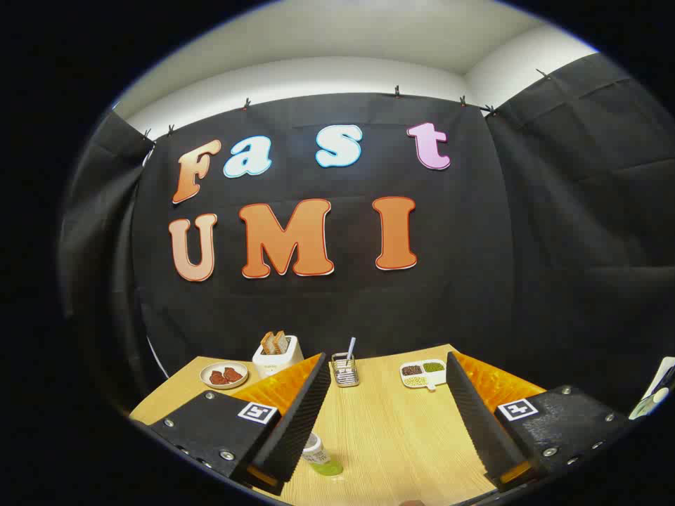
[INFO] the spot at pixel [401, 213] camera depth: 812 mm
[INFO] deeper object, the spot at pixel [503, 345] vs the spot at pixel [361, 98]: the spot at pixel [361, 98]
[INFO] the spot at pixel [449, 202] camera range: 817 mm
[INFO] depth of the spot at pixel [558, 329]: 510 mm
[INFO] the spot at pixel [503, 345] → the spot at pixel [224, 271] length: 1223 mm
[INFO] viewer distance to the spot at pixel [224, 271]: 830 mm
